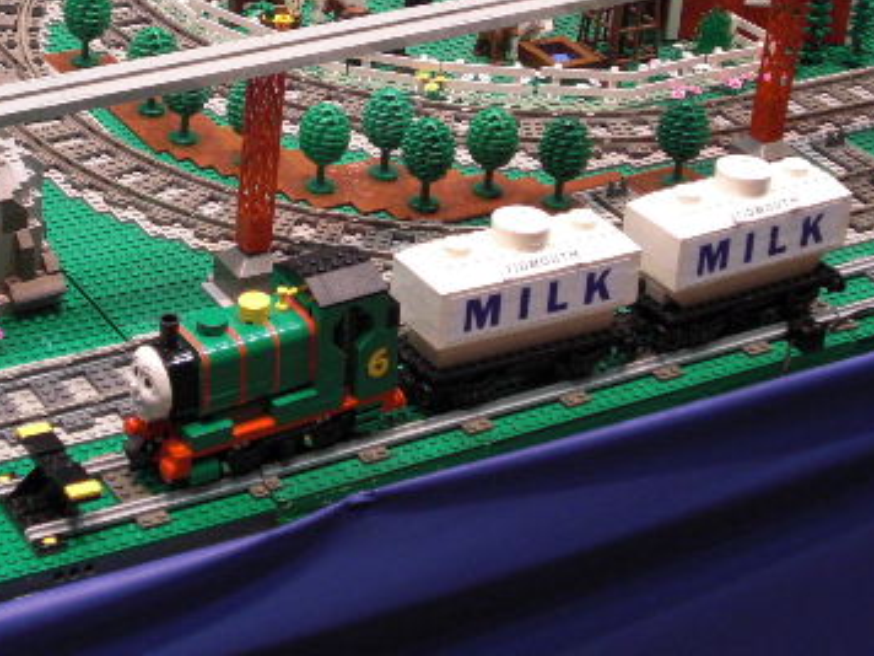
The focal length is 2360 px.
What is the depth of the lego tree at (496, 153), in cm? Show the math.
Edge pixels: (492, 106), (492, 198)
True size ≈ 5.9 cm
Size in the image = 198 − 106 = 92 px
Depth = focal length × true size ÷ size in the image = 2360 × 5.9 ÷ 92 = 151.3 cm
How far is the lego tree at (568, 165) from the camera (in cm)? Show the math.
Edge pixels: (562, 115), (562, 206)
True size ≈ 5.7 cm
Size in the image = 206 − 115 = 91 px
Depth = focal length × true size ÷ size in the image = 2360 × 5.7 ÷ 91 = 147.8 cm
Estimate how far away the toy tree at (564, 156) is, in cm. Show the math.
Edge pixels: (562, 116), (562, 206)
True size ≈ 5.7 cm
Size in the image = 206 − 116 = 90 px
Depth = focal length × true size ÷ size in the image = 2360 × 5.7 ÷ 90 = 149.5 cm
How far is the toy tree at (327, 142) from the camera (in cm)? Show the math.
Edge pixels: (324, 101), (324, 194)
True size ≈ 6.0 cm
Size in the image = 194 − 101 = 93 px
Depth = focal length × true size ÷ size in the image = 2360 × 6.0 ÷ 93 = 152.3 cm
